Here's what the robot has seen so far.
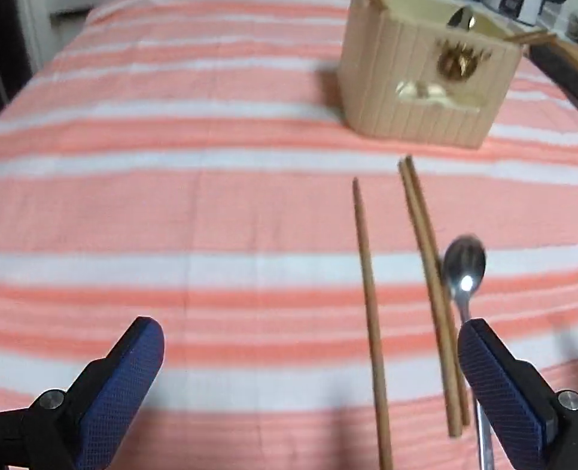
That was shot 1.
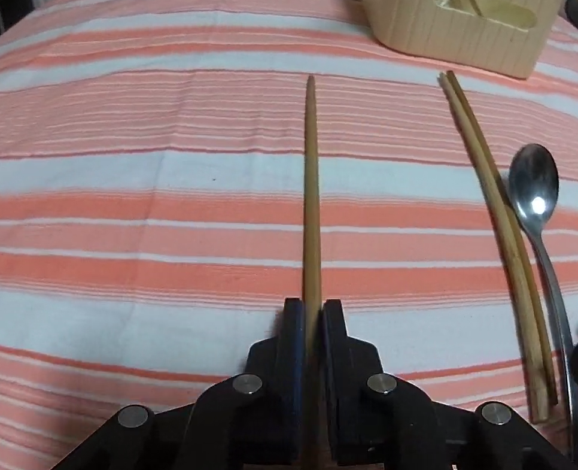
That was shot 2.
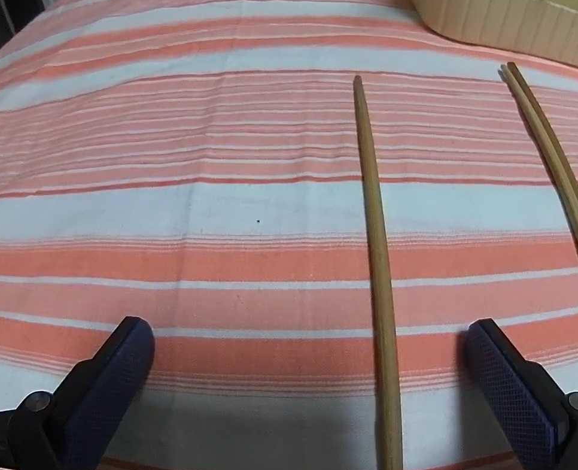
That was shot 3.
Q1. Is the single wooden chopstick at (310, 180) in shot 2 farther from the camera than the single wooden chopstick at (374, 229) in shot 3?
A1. yep

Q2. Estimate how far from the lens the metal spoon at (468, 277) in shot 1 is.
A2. 0.225 metres

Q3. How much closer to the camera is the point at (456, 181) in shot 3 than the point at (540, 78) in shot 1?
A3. 0.369 metres

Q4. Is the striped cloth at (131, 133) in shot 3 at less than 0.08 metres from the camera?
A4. nope

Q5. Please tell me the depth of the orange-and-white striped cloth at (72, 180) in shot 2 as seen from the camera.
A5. 0.158 metres

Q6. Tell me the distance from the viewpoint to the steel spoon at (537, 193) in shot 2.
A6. 0.149 metres

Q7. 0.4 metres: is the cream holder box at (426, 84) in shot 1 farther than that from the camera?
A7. nope

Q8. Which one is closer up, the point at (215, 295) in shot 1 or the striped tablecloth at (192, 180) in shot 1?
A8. the point at (215, 295) in shot 1

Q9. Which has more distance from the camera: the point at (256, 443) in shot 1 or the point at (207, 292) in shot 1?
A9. the point at (207, 292) in shot 1

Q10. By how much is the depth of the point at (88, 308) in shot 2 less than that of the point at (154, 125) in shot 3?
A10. 0.046 metres

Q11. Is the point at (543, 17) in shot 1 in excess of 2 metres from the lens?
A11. nope

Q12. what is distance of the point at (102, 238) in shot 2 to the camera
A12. 0.141 metres

